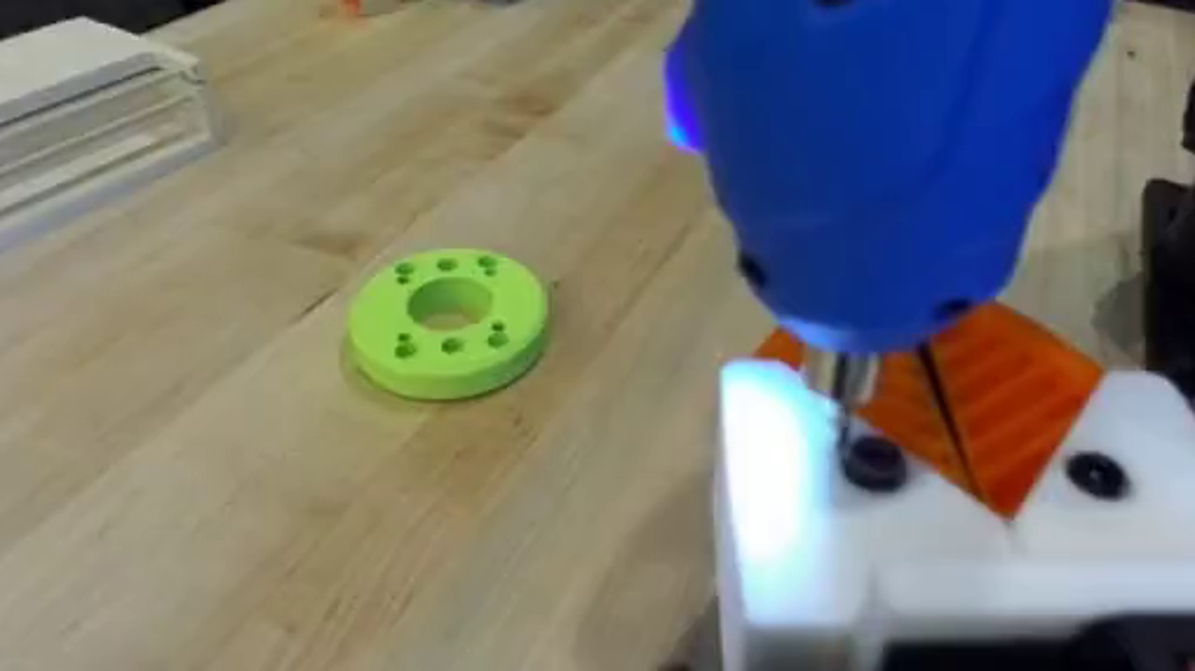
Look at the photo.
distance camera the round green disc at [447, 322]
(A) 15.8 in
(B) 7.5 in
A
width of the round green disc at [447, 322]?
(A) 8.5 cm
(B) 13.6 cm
A
